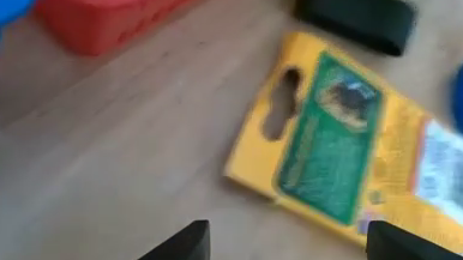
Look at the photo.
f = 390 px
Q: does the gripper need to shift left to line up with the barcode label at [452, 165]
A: No
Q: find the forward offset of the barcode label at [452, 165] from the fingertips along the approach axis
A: 63mm
